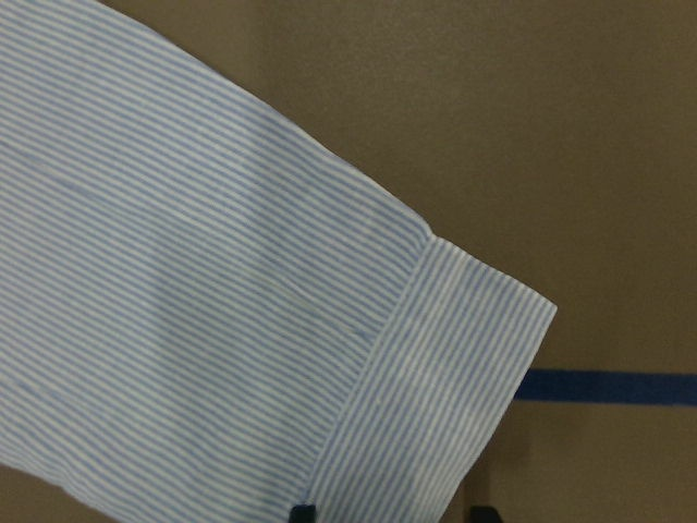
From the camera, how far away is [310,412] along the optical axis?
5.94 inches

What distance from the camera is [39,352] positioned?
0.156 meters

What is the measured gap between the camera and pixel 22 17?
15.2 centimetres

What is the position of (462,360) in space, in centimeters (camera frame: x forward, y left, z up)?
(14.7, -3.3, -2.9)

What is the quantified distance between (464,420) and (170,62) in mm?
138

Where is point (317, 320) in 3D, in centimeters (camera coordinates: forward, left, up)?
(15.1, 1.0, -1.8)

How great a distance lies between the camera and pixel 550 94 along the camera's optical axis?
0.146 meters

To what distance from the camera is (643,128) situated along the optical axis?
145 millimetres

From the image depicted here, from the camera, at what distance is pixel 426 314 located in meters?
0.147

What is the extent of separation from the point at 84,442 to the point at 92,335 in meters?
0.033

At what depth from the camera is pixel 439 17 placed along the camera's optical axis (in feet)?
0.480

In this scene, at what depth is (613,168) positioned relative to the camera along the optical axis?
0.146m

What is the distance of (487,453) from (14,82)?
184 mm

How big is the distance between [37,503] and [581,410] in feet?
0.572

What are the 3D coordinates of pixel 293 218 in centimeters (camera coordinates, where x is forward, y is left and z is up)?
(15.0, 1.7, 1.2)

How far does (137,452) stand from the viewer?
0.153 m

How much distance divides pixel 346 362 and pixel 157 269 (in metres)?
0.064

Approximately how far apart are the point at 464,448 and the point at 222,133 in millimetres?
118
